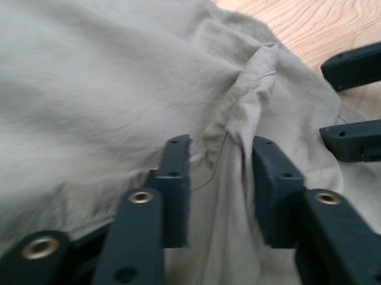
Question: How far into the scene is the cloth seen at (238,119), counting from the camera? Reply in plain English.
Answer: I'd estimate 10.7 cm.

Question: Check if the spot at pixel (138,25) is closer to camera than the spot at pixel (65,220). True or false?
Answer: False

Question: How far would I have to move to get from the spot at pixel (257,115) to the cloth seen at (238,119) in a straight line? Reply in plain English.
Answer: Around 1.0 cm, point to point.

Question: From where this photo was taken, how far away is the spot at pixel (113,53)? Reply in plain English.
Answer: About 14.8 cm.

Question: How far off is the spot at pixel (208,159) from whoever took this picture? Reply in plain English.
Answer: 11.3 cm or so.

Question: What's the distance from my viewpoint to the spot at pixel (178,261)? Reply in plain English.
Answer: Approximately 9.0 cm.

